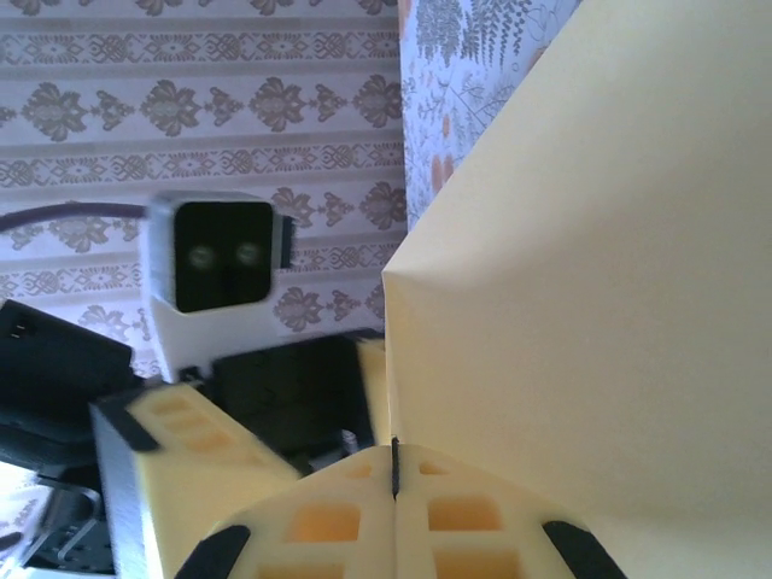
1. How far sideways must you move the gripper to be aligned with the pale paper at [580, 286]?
2.5 inches right.
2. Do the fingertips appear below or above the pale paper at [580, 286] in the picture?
The fingertips appear below the pale paper at [580, 286] in the picture.
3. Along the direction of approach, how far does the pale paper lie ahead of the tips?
3.0 inches more.
